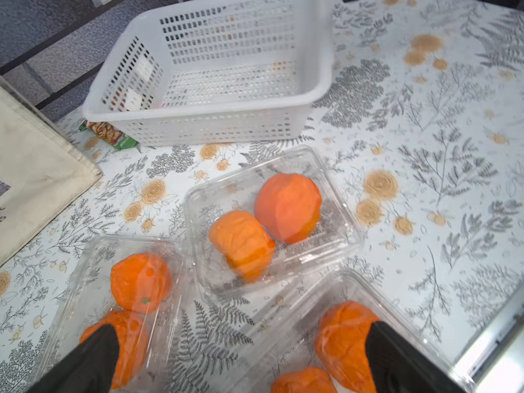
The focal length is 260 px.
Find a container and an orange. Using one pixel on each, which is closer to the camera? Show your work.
Container: pixel (216, 69), depth ≈ 51.8 cm
Orange: pixel (287, 207), depth ≈ 26.7 cm
Compare the depths: 26.7 < 51.8
Closer to the camera: orange
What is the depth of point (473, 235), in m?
0.277
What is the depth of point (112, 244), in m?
0.373
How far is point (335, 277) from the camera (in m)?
0.286
